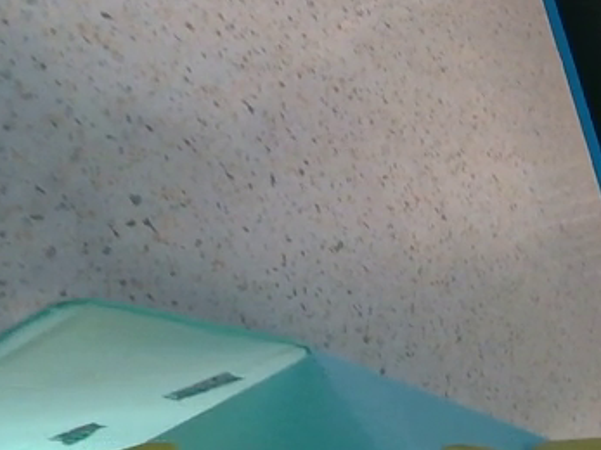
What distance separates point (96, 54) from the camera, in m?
Roughly 0.239m
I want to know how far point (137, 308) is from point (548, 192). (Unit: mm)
Roughly 384mm
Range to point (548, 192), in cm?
Roughly 51.7cm
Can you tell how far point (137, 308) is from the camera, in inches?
Roughly 8.9in
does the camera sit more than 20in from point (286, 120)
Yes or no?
No
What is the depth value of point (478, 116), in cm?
Roughly 45.9cm
